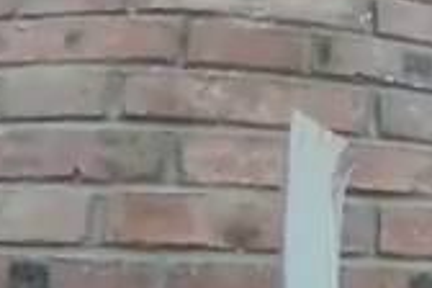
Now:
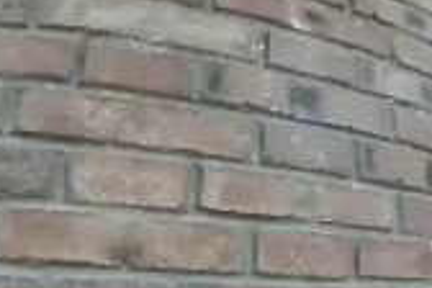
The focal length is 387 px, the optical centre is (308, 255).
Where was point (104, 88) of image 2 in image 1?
[210, 67]
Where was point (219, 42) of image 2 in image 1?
[325, 14]
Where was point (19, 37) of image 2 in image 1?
[119, 23]
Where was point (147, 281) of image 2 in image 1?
[264, 264]
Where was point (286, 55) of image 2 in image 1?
[396, 22]
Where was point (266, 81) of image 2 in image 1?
[377, 50]
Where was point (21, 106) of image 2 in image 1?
[127, 90]
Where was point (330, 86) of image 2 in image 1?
out of view
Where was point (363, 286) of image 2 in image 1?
out of view
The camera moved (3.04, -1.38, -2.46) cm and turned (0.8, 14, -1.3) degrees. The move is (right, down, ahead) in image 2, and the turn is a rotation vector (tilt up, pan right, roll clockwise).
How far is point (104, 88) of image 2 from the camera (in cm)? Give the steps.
Same point in image 1: (210, 67)
Lens distortion: too large to triangulate
Depth ≈ 33.2 cm
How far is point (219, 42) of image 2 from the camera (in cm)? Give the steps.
Same point in image 1: (325, 14)
Lens distortion: too large to triangulate
Depth ≈ 38.5 cm
